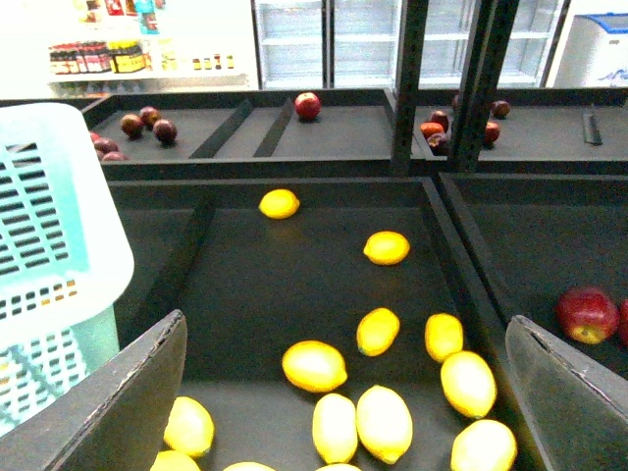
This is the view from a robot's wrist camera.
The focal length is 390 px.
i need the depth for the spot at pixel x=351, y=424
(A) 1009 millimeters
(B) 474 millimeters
B
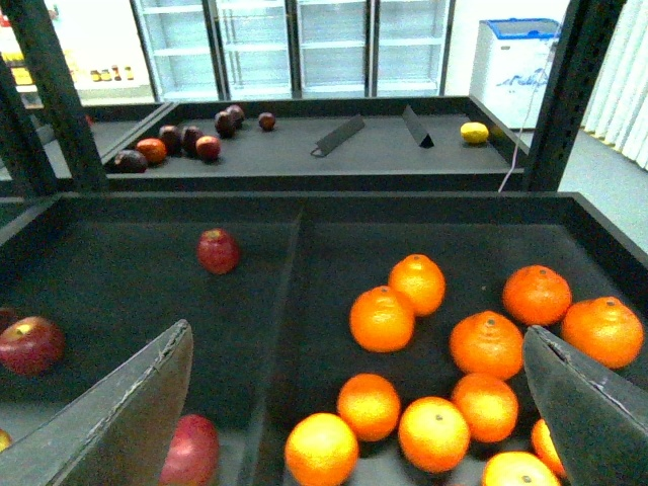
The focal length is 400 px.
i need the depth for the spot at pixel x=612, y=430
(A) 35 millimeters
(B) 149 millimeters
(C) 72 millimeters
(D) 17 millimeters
C
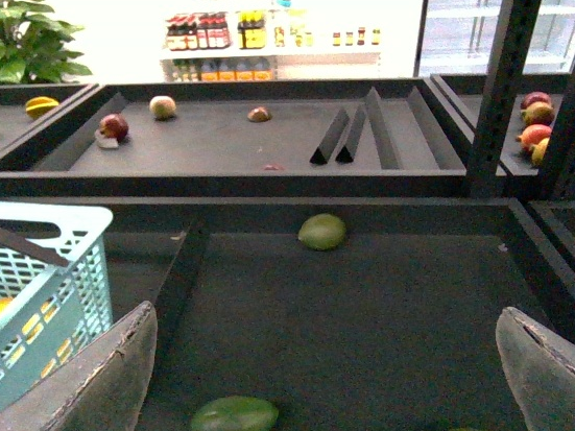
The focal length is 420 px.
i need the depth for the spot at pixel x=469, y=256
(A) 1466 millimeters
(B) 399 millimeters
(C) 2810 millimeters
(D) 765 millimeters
D
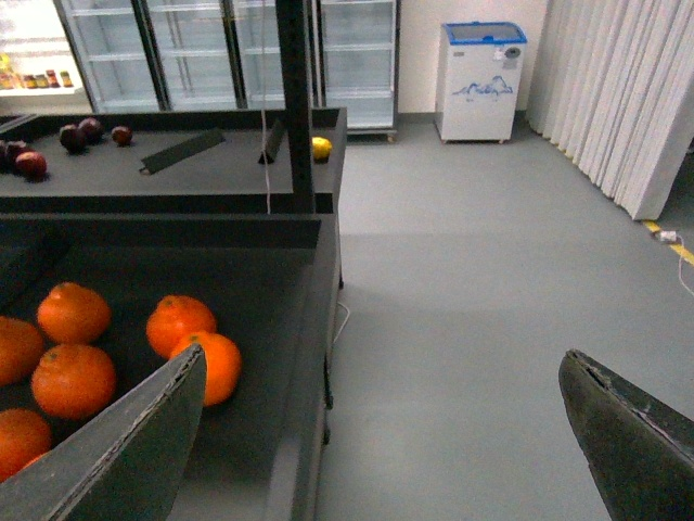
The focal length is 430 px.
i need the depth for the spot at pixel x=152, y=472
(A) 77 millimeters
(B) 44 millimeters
A
